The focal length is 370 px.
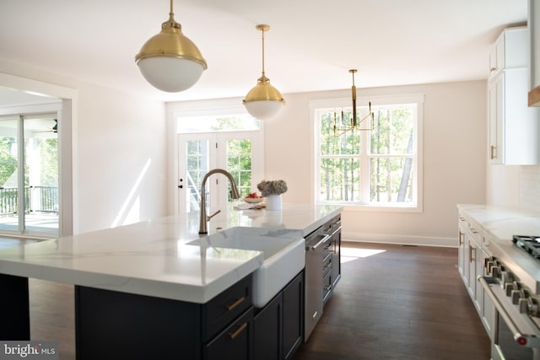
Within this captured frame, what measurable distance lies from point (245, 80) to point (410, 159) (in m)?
2.96

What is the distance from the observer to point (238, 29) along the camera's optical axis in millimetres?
3551

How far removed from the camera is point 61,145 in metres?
5.41

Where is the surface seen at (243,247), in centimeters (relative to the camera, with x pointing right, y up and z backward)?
(-18, -44, -246)

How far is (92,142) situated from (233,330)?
200 inches

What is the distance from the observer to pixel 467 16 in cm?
326

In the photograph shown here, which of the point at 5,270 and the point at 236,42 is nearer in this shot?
the point at 5,270

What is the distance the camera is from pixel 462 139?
5727 millimetres

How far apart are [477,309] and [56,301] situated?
3669mm

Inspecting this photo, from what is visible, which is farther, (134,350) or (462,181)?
(462,181)

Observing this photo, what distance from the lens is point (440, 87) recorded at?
5.80 meters

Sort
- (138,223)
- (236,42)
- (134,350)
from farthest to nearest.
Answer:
(236,42) → (138,223) → (134,350)

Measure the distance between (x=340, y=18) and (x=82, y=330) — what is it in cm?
308

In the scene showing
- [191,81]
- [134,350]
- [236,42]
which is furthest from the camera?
[236,42]

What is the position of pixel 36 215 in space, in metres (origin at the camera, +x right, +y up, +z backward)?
(-4.27, -0.65, -6.82)

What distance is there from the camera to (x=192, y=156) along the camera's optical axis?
24.0 ft

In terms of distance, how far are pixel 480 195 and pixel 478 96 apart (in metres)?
1.49

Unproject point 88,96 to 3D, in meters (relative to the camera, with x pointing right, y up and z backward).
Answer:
(-2.73, 1.25, -5.59)

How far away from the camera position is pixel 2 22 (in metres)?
3.36

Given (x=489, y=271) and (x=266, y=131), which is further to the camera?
(x=266, y=131)

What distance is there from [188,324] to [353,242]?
524 cm

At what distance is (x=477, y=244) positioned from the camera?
2787 mm

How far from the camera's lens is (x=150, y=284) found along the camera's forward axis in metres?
1.26
